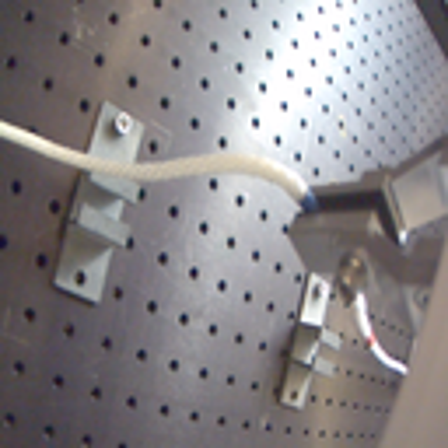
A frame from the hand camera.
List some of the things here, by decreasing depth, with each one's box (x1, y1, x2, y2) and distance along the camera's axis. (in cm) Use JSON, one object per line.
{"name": "gray metal bracket", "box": [280, 273, 340, 410], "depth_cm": 29.7}
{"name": "gray metal bracket", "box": [52, 102, 144, 304], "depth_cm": 18.1}

